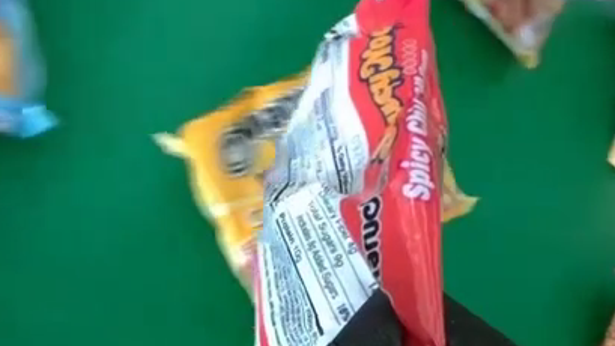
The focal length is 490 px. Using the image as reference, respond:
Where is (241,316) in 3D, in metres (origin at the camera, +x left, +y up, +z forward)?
(0.034, -0.075, 0.252)

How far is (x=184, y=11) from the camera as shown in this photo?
10.68 inches

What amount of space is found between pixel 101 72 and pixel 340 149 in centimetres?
17.5

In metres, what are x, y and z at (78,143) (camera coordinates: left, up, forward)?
(0.106, 0.013, 0.242)

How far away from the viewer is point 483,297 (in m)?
0.307

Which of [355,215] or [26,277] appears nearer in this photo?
[355,215]

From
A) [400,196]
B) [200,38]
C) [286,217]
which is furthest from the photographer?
[200,38]

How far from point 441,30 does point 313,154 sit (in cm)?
24.0

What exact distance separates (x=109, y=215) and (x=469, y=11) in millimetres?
269

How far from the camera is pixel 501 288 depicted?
1.028 ft

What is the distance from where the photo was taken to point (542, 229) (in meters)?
0.335

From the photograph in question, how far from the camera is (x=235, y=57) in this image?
0.277m

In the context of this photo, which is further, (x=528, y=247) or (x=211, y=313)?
(x=528, y=247)

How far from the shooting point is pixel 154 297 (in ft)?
0.787

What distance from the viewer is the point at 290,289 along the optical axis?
12.2 centimetres

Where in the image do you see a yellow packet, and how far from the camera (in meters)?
[232, 167], 0.226 meters

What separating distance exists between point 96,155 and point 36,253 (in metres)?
0.051

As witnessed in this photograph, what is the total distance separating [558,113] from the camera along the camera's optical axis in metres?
0.360
